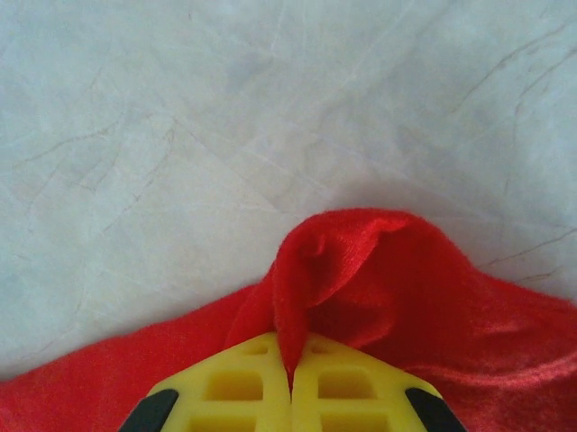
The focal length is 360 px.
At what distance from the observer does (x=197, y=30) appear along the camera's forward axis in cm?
9.0

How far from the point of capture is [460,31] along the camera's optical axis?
2.70 inches

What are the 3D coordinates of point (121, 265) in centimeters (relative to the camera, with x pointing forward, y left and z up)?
(12.7, 5.9, -1.7)

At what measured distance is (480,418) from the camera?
0.088m

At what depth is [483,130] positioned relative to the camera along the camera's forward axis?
0.236 feet

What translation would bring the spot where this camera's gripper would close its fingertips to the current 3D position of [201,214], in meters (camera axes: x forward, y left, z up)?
(0.014, 0.026, 0.036)

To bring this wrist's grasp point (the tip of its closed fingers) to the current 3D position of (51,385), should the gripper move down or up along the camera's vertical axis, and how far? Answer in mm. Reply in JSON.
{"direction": "down", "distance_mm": 40}

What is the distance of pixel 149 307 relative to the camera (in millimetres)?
128

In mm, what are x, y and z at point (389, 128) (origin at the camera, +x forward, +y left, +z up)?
(79, -24, 20)

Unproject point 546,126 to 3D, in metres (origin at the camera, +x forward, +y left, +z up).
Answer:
(0.068, -0.051, 0.018)

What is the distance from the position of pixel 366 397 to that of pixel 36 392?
0.542 feet

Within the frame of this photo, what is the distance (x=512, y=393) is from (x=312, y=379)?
0.053 m

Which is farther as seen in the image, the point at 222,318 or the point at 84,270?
the point at 84,270

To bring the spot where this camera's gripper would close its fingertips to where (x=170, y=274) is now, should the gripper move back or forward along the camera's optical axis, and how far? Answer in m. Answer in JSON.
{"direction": "forward", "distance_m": 0.026}

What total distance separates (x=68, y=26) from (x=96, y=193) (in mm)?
52

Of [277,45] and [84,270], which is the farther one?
[84,270]

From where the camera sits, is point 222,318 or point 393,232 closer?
point 393,232

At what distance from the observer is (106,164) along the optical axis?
116 millimetres

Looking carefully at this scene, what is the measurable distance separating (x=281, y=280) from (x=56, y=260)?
10.8cm

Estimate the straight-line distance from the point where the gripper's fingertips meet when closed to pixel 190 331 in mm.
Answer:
42

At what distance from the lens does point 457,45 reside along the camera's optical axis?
0.070 m

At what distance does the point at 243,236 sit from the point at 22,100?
9.5 cm

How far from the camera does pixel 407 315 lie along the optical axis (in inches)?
3.48

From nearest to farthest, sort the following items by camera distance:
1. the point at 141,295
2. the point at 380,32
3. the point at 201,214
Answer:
1. the point at 380,32
2. the point at 201,214
3. the point at 141,295

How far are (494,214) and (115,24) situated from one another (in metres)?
0.110

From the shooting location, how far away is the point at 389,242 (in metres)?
0.084

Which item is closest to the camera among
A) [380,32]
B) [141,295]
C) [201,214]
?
[380,32]
